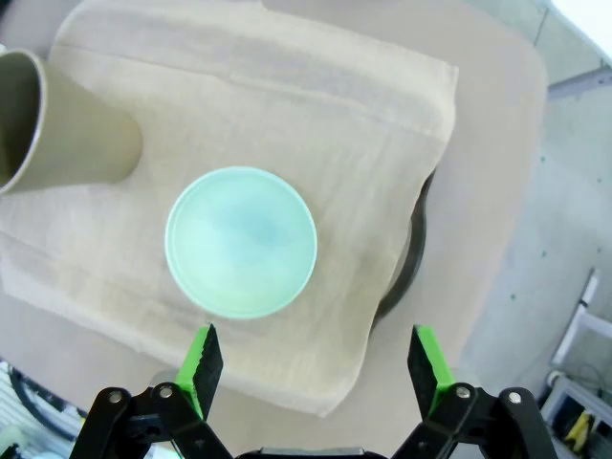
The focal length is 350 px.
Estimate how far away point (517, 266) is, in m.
1.252
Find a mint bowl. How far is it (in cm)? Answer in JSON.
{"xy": [239, 240], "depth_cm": 27.0}
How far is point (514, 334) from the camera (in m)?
1.292
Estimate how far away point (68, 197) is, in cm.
28.7
